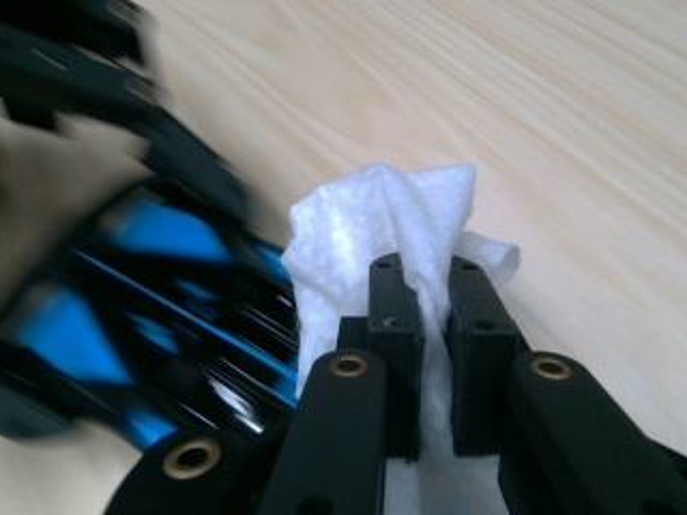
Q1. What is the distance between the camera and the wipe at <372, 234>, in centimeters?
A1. 8.9 centimeters

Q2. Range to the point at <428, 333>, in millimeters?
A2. 82 millimeters

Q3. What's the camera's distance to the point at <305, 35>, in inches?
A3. 9.0 inches

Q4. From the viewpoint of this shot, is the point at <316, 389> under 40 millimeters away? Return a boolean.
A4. false

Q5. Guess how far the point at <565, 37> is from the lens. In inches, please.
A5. 8.0 inches

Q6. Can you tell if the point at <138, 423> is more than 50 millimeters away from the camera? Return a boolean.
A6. true

